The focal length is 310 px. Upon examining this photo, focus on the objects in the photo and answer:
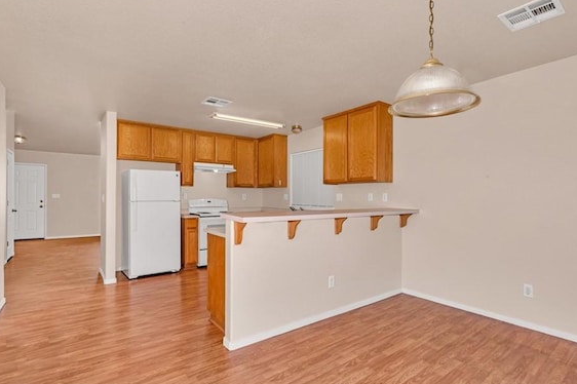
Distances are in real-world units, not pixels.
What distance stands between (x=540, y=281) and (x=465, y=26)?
237 centimetres

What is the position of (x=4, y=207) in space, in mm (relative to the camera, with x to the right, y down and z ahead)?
(-3235, 187, 3703)

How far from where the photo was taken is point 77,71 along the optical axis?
3.09 metres

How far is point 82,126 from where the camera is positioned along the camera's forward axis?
18.6 ft

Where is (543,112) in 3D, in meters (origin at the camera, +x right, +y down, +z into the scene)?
(2.36, -0.73, 2.80)

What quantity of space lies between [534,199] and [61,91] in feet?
16.9

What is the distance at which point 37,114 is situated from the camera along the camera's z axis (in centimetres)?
483

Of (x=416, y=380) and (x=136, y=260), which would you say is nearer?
(x=416, y=380)

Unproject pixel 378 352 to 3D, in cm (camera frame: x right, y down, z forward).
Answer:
(72, 129, 243)

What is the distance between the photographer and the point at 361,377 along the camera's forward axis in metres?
2.10

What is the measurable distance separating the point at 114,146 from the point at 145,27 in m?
2.80

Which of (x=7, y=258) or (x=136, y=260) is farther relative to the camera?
(x=7, y=258)

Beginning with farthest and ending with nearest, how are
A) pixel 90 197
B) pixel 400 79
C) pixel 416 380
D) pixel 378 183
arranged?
pixel 90 197, pixel 378 183, pixel 400 79, pixel 416 380

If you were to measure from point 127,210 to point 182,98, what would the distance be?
2043 millimetres

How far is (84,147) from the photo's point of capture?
799 cm

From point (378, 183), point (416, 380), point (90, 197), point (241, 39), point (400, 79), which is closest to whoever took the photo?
point (416, 380)

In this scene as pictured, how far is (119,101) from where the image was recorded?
4.03 m

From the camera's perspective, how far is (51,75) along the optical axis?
3.23 m

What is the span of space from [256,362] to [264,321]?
0.42 metres

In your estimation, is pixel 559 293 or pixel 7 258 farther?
pixel 7 258

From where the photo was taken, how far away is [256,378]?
2.12 m

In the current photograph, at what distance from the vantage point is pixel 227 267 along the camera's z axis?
2.60m

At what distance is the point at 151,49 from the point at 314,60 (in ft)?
4.48
